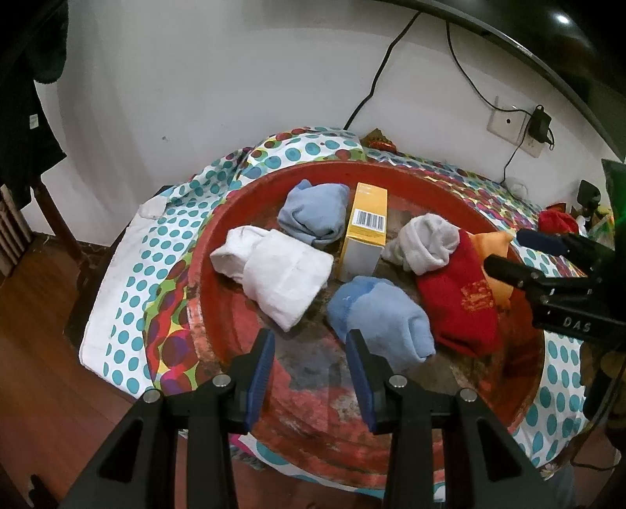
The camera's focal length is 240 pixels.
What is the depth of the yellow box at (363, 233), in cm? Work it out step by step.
Actual size ≈ 2.9 cm
Opposite edges: (346, 230), (385, 239)
Size in the image = √((385 − 346)² + (239 − 230)²) = 40 px
Distance from the camera = focal length × actual size / size in the image = 240 × 2.9 / 40 = 17.4 cm
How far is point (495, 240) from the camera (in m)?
0.167
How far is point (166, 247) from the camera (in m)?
0.418
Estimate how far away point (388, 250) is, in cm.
21.9
